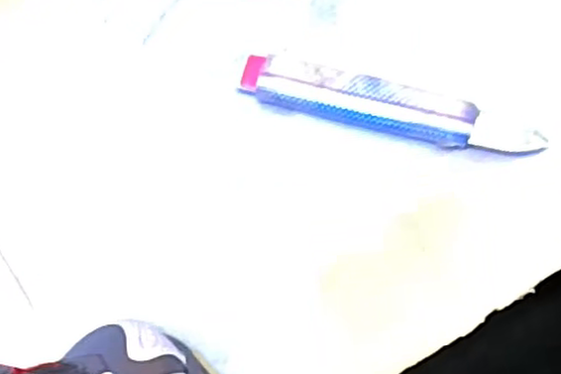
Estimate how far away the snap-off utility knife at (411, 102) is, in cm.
37.4
